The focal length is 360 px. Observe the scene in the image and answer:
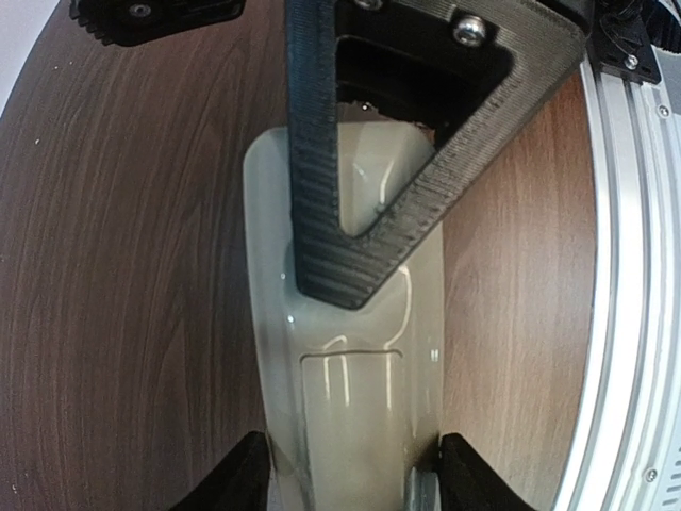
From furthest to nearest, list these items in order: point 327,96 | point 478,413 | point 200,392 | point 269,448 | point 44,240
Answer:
point 44,240, point 200,392, point 478,413, point 269,448, point 327,96

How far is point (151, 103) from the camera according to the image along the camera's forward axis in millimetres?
258

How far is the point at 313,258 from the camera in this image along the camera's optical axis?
0.072 meters

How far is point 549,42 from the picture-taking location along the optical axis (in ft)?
0.179

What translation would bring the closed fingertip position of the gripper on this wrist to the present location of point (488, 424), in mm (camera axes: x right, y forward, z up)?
(83, 98, -42)

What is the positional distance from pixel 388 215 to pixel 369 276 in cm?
1.3

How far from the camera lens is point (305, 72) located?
62mm

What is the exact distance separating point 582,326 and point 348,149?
194 mm

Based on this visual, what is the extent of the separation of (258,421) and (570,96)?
314mm

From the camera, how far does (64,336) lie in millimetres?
243

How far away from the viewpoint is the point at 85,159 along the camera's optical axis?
0.864ft

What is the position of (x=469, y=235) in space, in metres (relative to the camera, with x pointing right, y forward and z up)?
(0.072, 0.207, 0.019)

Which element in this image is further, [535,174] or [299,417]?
[535,174]

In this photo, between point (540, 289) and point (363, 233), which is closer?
point (363, 233)

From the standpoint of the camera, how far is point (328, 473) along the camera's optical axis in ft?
0.267

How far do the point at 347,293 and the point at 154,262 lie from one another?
0.216m

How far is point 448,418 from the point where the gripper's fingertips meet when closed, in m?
0.123

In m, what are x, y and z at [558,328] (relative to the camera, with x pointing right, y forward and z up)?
(0.127, 0.192, -0.038)

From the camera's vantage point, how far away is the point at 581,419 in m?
0.181

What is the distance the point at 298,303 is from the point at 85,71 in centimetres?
41.8

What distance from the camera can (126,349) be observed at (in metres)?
0.231

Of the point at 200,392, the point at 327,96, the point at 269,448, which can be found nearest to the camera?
the point at 327,96

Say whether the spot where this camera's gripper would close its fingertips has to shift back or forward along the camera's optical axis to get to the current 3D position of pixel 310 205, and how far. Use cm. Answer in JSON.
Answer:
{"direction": "back", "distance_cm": 2.3}

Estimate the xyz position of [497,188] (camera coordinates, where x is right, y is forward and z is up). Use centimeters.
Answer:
(9.3, 20.8, 4.9)

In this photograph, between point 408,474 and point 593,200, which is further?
point 593,200

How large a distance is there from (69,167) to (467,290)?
0.365 metres

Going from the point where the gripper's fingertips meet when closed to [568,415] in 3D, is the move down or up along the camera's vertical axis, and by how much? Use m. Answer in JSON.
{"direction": "down", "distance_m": 0.041}
